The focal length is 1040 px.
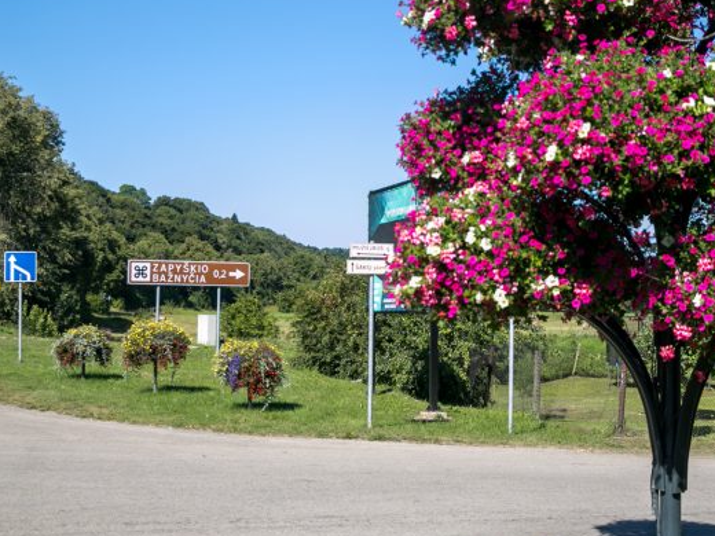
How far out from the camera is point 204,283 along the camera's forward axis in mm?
27516

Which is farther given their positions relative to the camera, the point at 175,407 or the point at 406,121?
the point at 175,407

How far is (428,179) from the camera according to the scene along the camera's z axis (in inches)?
260

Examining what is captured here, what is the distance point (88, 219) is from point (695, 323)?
58.9 metres

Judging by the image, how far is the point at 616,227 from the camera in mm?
5799

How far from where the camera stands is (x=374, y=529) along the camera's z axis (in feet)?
30.1

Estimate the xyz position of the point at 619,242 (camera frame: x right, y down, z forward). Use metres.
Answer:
(1.47, -0.14, 5.74)

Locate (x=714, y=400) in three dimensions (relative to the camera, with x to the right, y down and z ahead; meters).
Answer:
(13.62, 5.10, 38.87)

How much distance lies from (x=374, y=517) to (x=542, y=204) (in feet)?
16.5

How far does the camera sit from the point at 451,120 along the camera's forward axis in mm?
6447

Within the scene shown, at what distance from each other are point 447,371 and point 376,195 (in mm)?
9428

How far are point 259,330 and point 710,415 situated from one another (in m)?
21.1

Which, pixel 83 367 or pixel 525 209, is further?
pixel 83 367

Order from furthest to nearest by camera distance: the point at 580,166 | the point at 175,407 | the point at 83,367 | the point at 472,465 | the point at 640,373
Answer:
the point at 83,367 → the point at 175,407 → the point at 472,465 → the point at 640,373 → the point at 580,166

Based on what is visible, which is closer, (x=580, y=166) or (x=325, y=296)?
(x=580, y=166)

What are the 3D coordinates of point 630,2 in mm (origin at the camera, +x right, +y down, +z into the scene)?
(1524, -1489, 5638)

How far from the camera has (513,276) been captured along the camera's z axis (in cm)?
543

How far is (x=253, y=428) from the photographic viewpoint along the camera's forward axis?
1642 centimetres

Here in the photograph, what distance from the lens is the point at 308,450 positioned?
14.4 meters

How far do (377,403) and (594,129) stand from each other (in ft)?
52.0

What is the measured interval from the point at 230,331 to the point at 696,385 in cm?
3936

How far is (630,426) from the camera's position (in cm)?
2049

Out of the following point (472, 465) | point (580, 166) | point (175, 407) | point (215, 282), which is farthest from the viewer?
point (215, 282)
